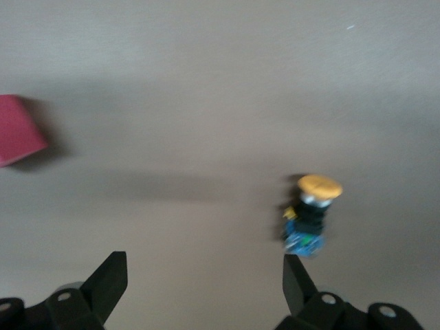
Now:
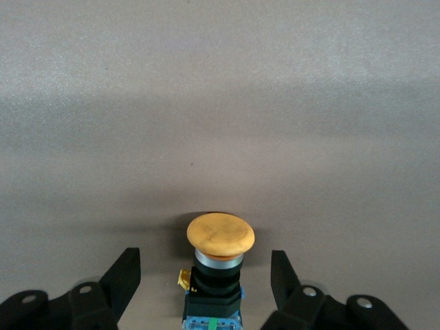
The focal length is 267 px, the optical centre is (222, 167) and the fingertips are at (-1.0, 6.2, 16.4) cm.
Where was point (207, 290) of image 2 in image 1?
[306, 218]
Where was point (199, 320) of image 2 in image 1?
[297, 237]
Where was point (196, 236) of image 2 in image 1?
[308, 185]
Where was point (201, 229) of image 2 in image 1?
[312, 181]
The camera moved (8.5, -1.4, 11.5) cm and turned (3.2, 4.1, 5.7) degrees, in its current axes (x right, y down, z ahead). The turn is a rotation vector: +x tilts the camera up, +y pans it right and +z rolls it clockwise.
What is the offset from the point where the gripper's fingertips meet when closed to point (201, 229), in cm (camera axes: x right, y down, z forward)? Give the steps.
Same point in image 1: (312, 181)
Lens distortion: small
With the camera's turn undone = (312, 181) rotated by (-3.2, -4.1, -5.7) degrees = (293, 188)
Disparity in x = 293 − 201 = 92 px
Pixels from centre = 293 − 222 = 71 px
Depth = (focal length × move right − pixels from centre × move ahead) ÷ disparity = (267 × 8.5 − 71 × 11.5) ÷ 92 = (2269.5 − 816.5) ÷ 92 = 1453 ÷ 92 = 15.8 cm
Right of the camera = (x − centre x) × depth ÷ focal length = (201 − 222) × 15.8 ÷ 267 = -1.2 cm
Down from the camera = (y − centre y) × depth ÷ focal length = (229 − 167) × 15.8 ÷ 267 = 3.7 cm
Offset = (right, down, depth) − fingertips = (-1.2, 3.7, 15.8) − (-1.0, 6.2, 16.4) = (-0.2, -2.5, -0.6) cm
Would closing now pinch that exact spot? no
